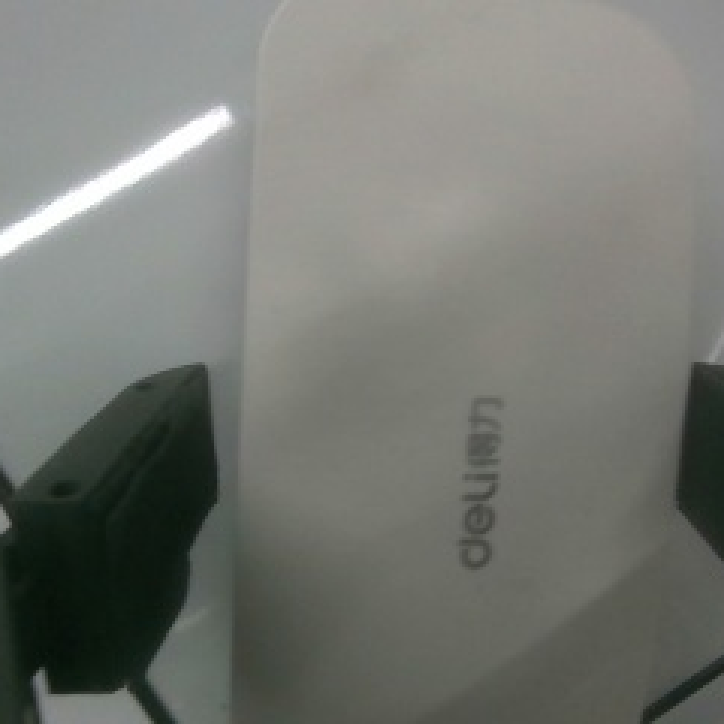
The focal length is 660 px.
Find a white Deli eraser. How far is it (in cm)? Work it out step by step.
Position in the image: (469, 375)
Edge pixels: (244, 358), (687, 367)
Apparent span = sqrt((687 - 244)^2 + (367 - 358)^2) = 443 px
Real span ≈ 6.0 cm
Depth = focal length * real span / apparent span = 660 * 6.0 / 443 = 8.9 cm
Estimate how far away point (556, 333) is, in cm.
8.8
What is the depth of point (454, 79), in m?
0.09
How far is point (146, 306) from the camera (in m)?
0.10
